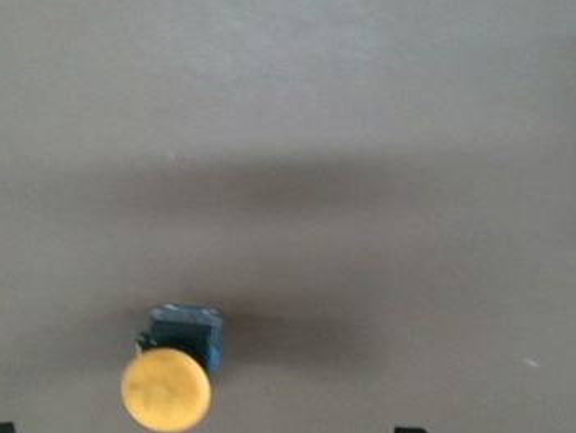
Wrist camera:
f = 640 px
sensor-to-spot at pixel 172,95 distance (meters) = 0.333
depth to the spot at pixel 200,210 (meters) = 0.345
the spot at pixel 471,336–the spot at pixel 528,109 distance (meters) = 0.126
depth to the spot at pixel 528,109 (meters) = 0.337
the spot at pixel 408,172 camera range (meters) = 0.343
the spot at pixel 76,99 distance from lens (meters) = 0.333
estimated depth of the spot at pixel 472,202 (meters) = 0.346
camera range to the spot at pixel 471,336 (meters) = 0.360
